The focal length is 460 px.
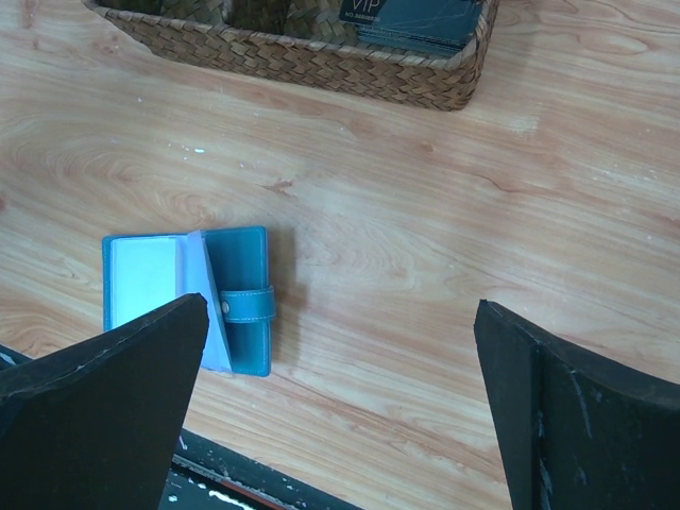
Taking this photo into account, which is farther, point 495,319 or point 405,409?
point 405,409

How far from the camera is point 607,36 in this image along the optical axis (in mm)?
293

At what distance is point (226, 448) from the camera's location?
359mm

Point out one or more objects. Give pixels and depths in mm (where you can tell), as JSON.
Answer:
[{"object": "dark card", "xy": [421, 16]}, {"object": "card holder", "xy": [244, 264], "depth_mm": 319}]

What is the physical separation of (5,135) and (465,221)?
0.40 meters

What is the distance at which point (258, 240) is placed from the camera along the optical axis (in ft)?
1.04

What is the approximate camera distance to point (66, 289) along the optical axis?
1.277 feet

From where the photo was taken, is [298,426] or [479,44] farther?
[298,426]

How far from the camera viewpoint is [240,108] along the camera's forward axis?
1.161ft

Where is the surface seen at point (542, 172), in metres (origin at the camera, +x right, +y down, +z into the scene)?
(0.137, -0.056, 0.302)

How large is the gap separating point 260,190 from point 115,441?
26.8cm

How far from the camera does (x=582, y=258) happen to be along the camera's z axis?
29.5 centimetres

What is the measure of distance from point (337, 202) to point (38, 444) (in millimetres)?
274

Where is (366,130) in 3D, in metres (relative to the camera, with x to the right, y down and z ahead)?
(0.019, -0.091, 0.331)

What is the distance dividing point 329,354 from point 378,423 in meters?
0.06

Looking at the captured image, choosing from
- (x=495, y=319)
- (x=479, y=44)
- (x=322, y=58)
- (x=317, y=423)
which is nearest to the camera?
(x=495, y=319)

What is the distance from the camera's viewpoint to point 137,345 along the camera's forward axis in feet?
0.34

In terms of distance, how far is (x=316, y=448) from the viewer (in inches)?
13.23
